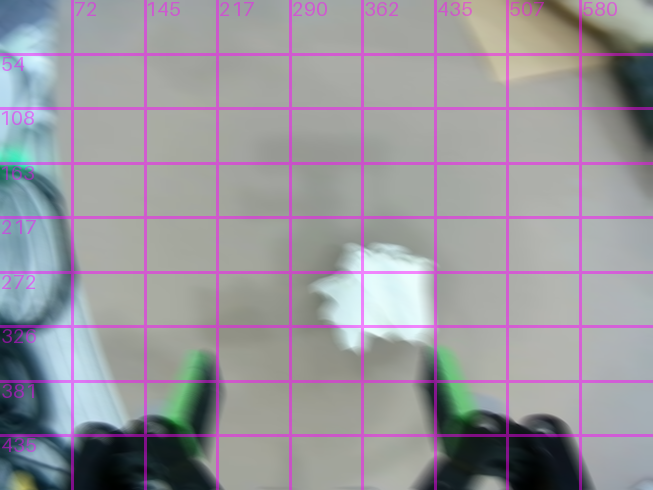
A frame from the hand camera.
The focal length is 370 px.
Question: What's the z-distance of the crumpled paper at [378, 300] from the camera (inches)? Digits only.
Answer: 8.1

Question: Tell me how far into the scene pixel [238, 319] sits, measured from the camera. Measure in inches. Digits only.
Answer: 9.0

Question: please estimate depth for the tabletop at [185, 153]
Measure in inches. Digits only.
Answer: 8.7

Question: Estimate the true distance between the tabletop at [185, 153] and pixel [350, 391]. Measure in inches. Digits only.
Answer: 7.4

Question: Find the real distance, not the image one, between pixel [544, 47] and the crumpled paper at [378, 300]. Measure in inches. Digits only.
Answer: 8.9

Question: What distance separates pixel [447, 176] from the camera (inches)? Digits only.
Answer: 8.8

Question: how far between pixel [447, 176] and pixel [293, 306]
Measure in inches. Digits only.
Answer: 5.0

